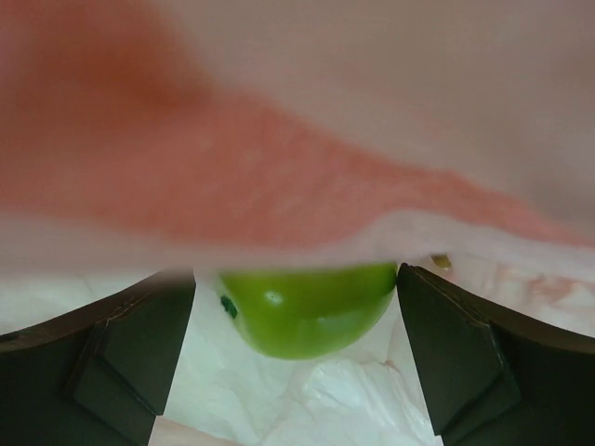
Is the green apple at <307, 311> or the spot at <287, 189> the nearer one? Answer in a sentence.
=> Out of the green apple at <307, 311> and the spot at <287, 189>, closest to the camera is the green apple at <307, 311>.
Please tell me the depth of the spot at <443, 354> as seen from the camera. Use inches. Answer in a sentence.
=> The spot at <443, 354> has a depth from the camera of 4.1 inches.
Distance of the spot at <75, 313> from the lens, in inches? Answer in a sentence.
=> Measured from the camera, the spot at <75, 313> is 3.6 inches away.
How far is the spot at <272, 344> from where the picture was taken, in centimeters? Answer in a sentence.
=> The distance from the camera to the spot at <272, 344> is 13.5 centimeters.
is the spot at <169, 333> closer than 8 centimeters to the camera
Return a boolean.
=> false
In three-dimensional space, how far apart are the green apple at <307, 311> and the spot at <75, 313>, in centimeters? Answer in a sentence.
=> The direct distance between the green apple at <307, 311> and the spot at <75, 313> works out to 7.0 centimeters.
